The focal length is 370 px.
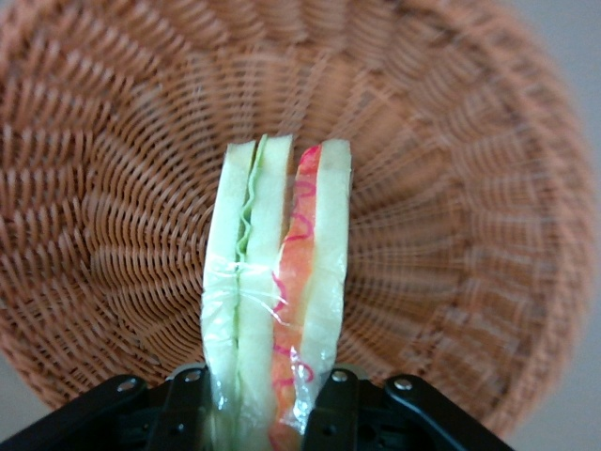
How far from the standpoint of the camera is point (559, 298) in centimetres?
15.2

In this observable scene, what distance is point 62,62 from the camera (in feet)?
0.520

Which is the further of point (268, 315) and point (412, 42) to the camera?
point (412, 42)

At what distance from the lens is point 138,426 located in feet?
0.341

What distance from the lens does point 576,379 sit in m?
0.229

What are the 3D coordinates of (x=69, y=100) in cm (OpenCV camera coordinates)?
(-11.2, -6.2, 17.3)

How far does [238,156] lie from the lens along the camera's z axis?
140mm

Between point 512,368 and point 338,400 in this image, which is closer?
point 338,400

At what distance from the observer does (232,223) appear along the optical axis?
5.12 inches

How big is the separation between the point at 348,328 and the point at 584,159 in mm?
142

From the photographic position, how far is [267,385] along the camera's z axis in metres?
0.118

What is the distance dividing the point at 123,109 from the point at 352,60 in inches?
4.74

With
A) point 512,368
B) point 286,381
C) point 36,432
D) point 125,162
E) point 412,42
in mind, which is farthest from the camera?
point 125,162

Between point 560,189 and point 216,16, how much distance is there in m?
0.159

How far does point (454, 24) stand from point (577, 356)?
0.699 ft

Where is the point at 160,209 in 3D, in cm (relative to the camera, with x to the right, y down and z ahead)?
(-7.9, -1.2, 20.2)

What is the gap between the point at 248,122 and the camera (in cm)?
18.6

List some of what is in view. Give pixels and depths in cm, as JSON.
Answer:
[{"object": "sandwich", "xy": [277, 292], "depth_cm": 12.2}]
